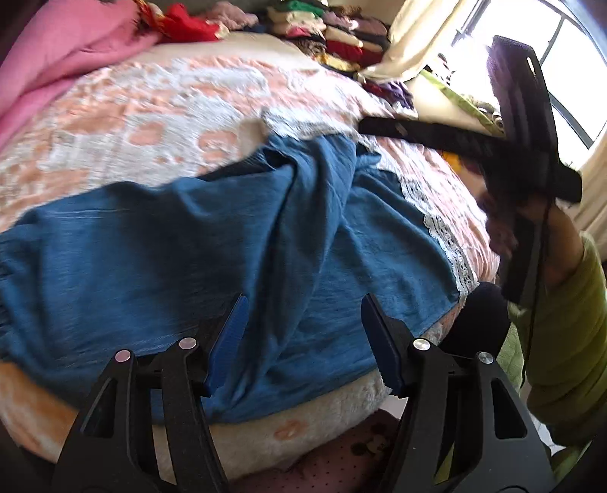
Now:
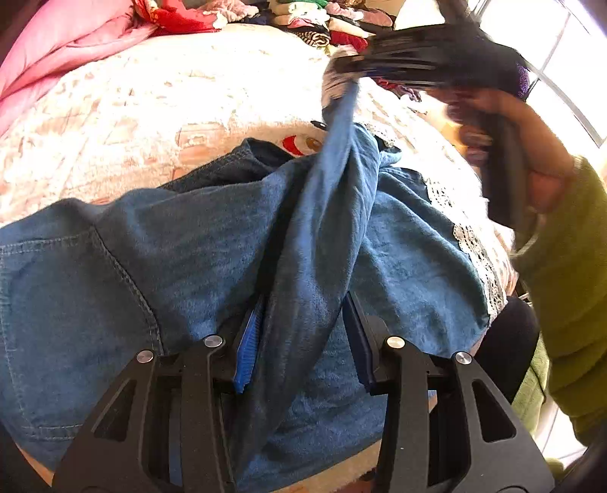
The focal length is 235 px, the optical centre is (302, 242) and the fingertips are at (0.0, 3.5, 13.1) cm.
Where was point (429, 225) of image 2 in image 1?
[399, 214]
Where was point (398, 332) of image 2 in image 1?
[372, 291]
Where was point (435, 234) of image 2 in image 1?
[404, 221]
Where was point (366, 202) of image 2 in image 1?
[339, 191]
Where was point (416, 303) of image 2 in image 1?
[386, 270]
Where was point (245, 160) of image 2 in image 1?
[258, 162]
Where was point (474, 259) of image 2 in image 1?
[442, 244]
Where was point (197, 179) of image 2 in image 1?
[223, 175]
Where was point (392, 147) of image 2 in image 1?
[373, 152]
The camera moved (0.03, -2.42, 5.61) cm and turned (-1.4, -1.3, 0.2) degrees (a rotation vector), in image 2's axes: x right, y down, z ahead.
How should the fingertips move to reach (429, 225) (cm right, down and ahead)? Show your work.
In image 1: (399, 214)
Lens distortion: too large to triangulate
Depth ≈ 20.4 cm
Right of the camera ≈ 12.3 cm
Down from the camera ≈ -1.6 cm
From the fingertips = (right, down, depth) - fingertips = (12.3, -1.6, 20.4) - (0.0, 3.5, 13.1) = (12.3, -5.1, 7.3) cm
Between the fingers? no
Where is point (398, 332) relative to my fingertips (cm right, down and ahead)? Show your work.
In image 1: (372, 291)
Lens distortion: too large to triangulate
Depth ≈ 14.2 cm
Right of the camera ≈ 6.5 cm
Down from the camera ≈ 6.2 cm
From the fingertips = (right, down, depth) - fingertips = (6.5, 6.2, 14.2) - (0.0, 3.5, 13.1) = (6.5, 2.7, 1.1) cm
Between the fingers? no
